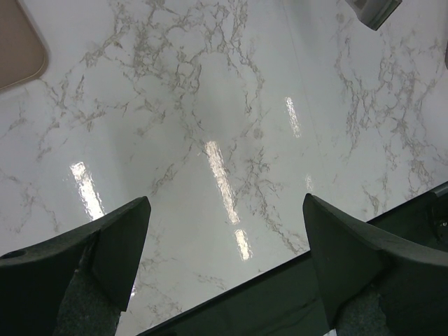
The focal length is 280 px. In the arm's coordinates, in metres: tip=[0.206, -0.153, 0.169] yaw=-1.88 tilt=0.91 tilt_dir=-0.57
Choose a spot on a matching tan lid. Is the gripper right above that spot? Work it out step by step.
Matching tan lid: at (17, 42)
Going straight down, the gripper lands at: (180, 184)
Offset right in the image ≈ -0.147 m
Offset up in the image ≈ 0.132 m
Image right, in the arm's axes = (cos(yaw), sin(yaw)) = (cos(-1.88), sin(-1.88)) = (-0.304, -0.953)
Image up, in the arm's axes = (-sin(yaw), cos(yaw)) = (0.953, -0.304)
Move = offset right × image right + offset up × image up = -0.147 × (-0.304, -0.953) + 0.132 × (0.953, -0.304) = (0.170, 0.100) m
Goal = tip + move = (0.206, -0.153) + (0.170, 0.100) = (0.376, -0.053) m
Length of the move = √(0.170² + 0.100²) = 0.197 m
Lined up (within 0.02 m)? 0.197 ≥ 0.02, so no
